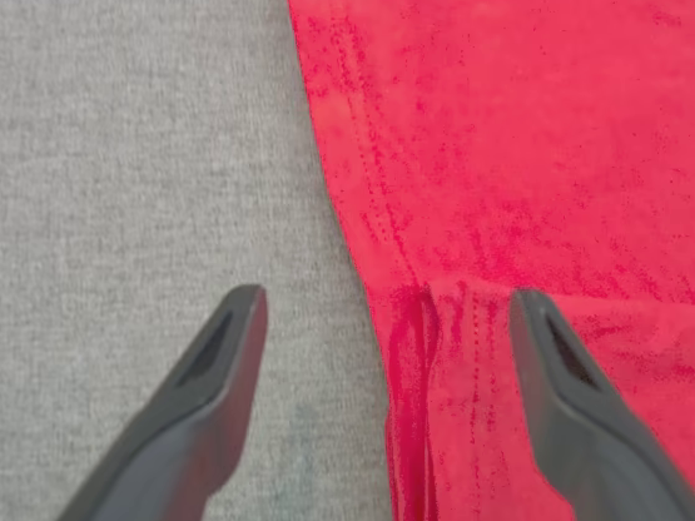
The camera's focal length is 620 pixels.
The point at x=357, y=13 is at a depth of 20.0cm.
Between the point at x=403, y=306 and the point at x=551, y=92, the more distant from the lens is the point at x=551, y=92.
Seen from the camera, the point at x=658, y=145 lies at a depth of 20.5cm.
